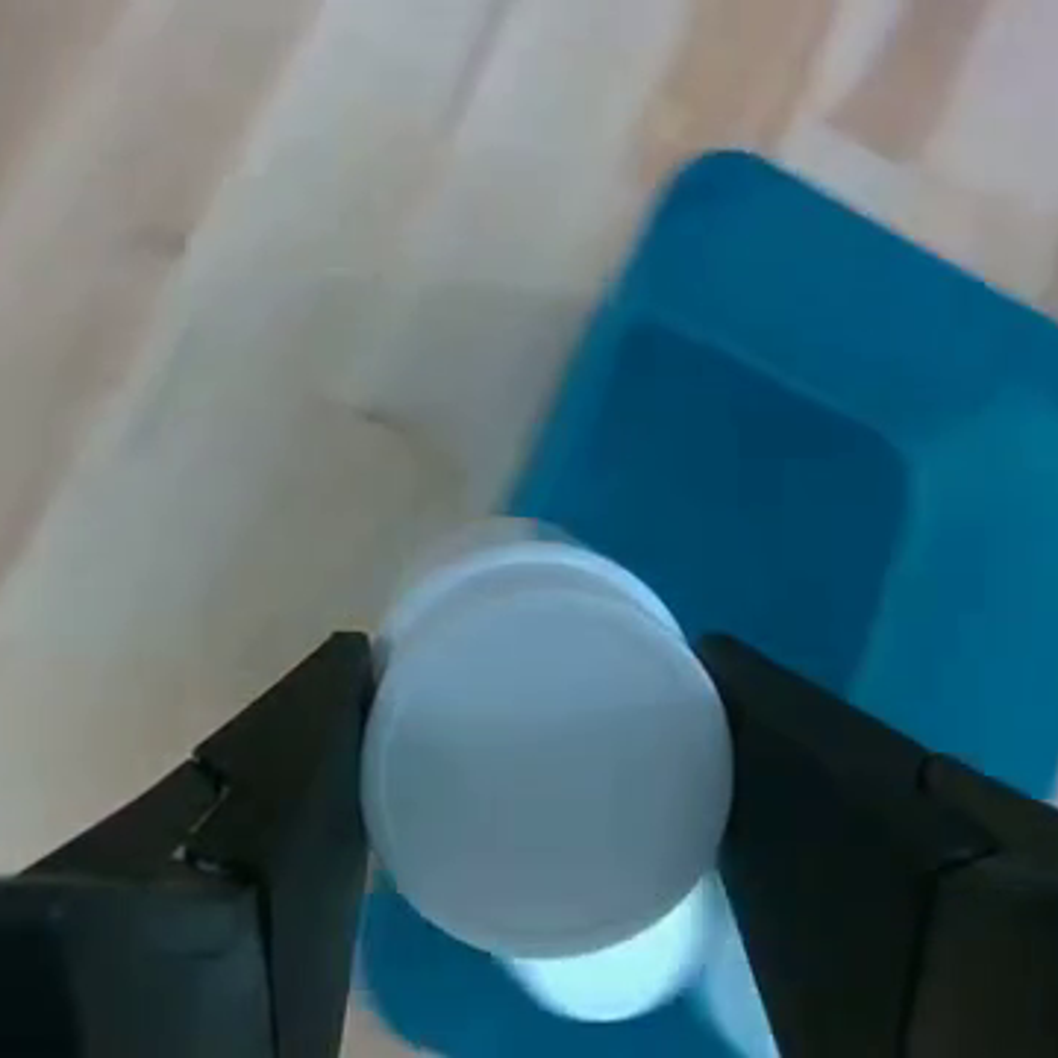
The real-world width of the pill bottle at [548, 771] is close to 32 millimeters.
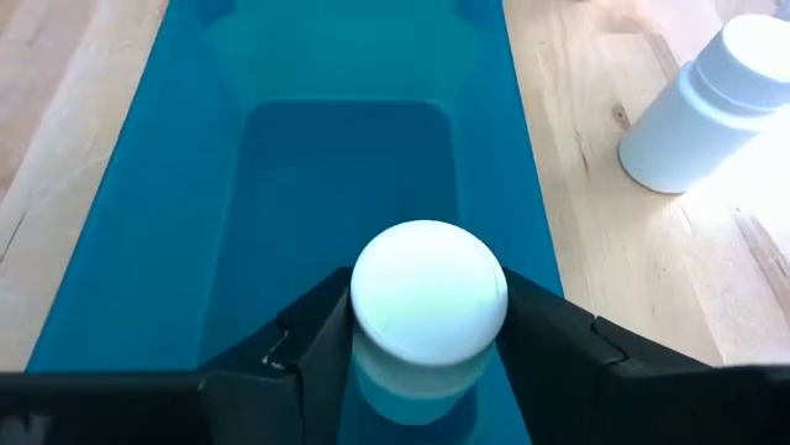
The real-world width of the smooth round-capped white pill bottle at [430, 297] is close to 34 millimeters.
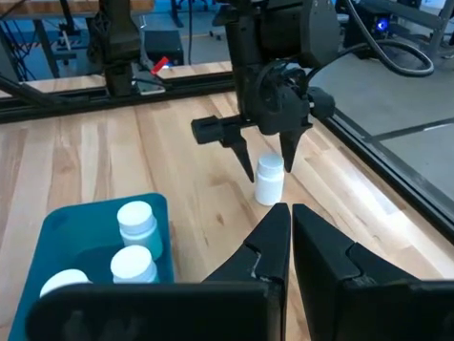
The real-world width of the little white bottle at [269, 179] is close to 38 millimeters.
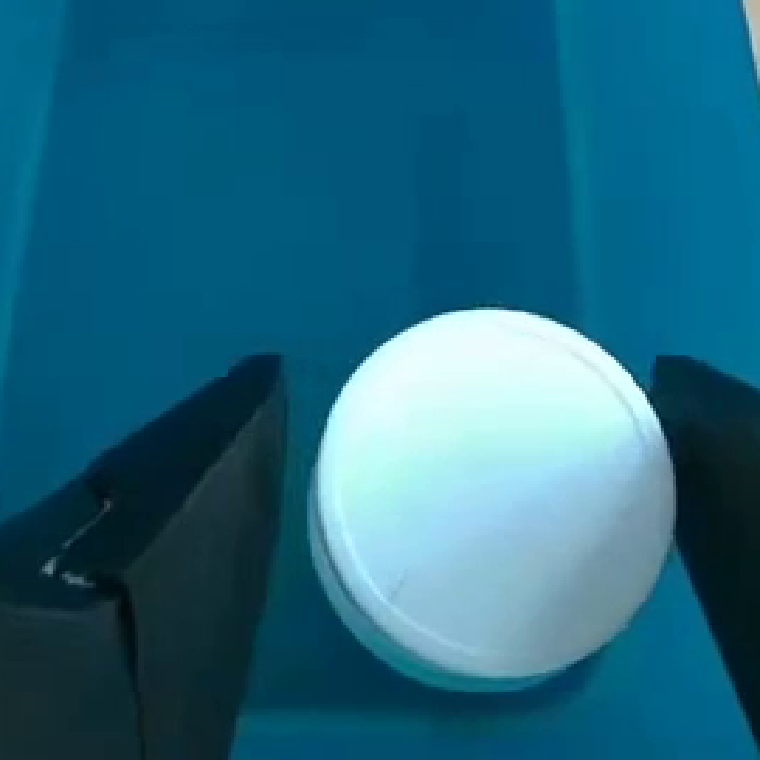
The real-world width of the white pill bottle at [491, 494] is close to 35 millimeters.
